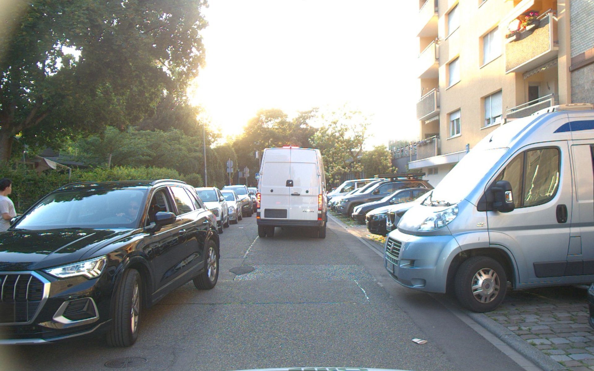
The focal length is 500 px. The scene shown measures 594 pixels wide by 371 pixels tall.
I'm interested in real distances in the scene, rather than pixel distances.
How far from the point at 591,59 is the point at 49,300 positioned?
16102 millimetres

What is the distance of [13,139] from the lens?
15626 millimetres

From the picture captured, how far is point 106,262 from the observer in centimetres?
446

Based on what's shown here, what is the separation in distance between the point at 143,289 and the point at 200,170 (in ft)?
143

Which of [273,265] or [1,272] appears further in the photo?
[273,265]

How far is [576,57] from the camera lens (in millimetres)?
16043

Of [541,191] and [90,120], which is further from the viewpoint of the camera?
[90,120]

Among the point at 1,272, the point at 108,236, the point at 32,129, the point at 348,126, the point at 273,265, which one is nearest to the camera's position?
the point at 1,272

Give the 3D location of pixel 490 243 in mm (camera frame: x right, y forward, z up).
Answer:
(2333, 6164, -716)

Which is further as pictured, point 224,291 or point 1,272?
point 224,291

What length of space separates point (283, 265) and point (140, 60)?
7.98 m

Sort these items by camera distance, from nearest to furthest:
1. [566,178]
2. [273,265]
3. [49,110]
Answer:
[566,178], [273,265], [49,110]

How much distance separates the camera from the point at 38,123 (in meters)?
16.2

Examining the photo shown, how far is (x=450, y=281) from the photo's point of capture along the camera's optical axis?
20.5 feet

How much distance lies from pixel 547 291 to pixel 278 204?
326 inches

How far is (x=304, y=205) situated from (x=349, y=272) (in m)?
5.16

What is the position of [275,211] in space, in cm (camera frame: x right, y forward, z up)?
(-74, 1422, -78)

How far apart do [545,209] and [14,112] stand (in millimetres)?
15629

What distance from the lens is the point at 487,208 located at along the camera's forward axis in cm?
621

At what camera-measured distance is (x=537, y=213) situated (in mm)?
6201

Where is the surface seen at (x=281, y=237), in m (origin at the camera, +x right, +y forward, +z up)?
(-0.61, 15.22, -1.59)

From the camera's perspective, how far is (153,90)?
18.6 m

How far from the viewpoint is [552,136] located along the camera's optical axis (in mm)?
6303
